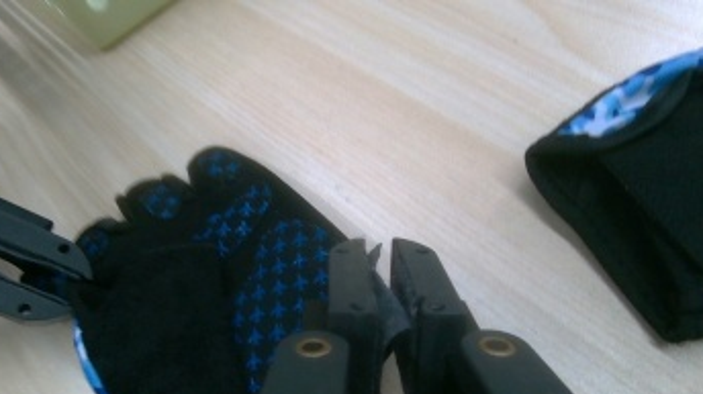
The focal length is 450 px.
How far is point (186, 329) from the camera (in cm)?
12.4
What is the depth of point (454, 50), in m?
0.176
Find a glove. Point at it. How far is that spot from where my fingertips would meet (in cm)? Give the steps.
Where the fingertips would meet: pixel (371, 270), depth ~ 11.2 cm
Glove: pixel (209, 264), depth ~ 13.6 cm
Forward = object depth - fingertip depth = 13.6 - 11.2 = 2.4 cm
Right of the fingertips ~ -4.8 cm
Down from the fingertips ~ -0.1 cm
Distance = sqrt(forward**2 + right**2 + down**2) = sqrt(2.4**2 + (-4.8)**2 + (-0.1)**2) = 5.4 cm
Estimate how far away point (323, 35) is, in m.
0.195
